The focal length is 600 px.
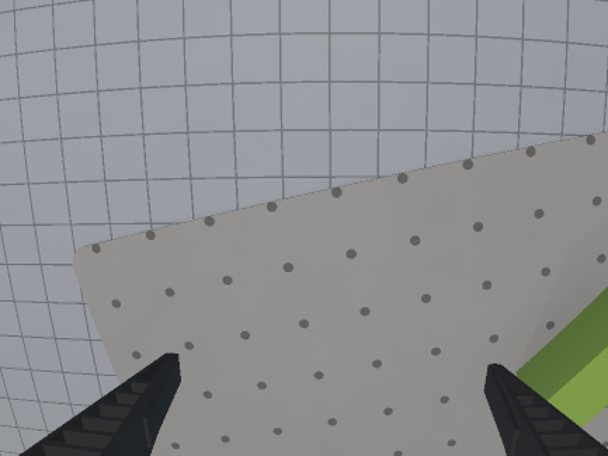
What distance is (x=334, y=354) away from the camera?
0.319 m

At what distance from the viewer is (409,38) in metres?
0.268

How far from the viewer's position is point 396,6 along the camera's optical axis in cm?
26.4

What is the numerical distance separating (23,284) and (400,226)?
0.214 m

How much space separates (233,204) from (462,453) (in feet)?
0.660

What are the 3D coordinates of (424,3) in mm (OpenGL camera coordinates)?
(55, 105, -263)

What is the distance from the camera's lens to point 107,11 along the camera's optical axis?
0.272 meters

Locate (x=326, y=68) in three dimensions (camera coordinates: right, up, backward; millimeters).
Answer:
(10, 75, -275)

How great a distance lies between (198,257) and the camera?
0.307 m

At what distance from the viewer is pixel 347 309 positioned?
0.311 metres

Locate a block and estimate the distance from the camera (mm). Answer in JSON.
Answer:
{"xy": [598, 354], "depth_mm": 268}

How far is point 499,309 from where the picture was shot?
1.004 ft

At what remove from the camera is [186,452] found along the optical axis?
0.347 metres
